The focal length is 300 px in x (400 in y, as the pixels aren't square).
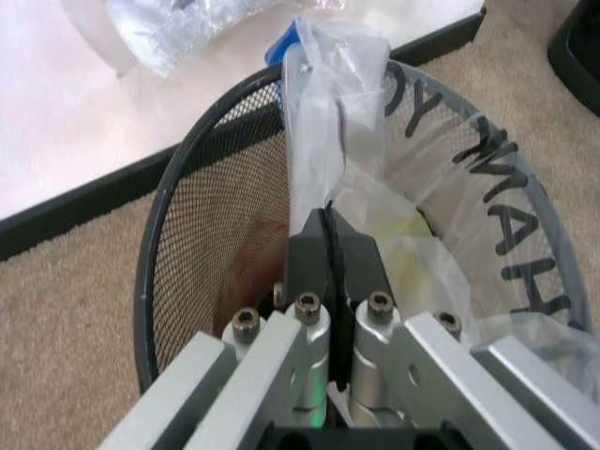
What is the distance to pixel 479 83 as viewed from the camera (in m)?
0.633

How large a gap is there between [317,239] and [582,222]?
2.083ft

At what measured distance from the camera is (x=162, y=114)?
37.3cm

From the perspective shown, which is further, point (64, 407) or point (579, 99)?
point (579, 99)

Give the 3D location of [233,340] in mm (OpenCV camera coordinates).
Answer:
(-20, 26, 89)

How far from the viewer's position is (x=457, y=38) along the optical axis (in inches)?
24.65

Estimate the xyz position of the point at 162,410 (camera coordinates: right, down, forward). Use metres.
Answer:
(-0.028, 0.028, 0.062)

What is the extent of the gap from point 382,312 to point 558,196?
63.7cm

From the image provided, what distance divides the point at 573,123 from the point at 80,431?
0.910 m

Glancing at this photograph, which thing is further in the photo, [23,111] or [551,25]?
[551,25]

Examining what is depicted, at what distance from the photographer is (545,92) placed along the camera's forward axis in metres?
0.646

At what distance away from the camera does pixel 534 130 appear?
0.600 meters

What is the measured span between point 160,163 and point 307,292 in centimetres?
39.0

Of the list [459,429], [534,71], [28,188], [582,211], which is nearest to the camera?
[459,429]

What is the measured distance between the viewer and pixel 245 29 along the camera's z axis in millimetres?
364

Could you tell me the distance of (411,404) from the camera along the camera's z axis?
0.078 meters

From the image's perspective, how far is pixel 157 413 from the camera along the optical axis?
0.200 ft
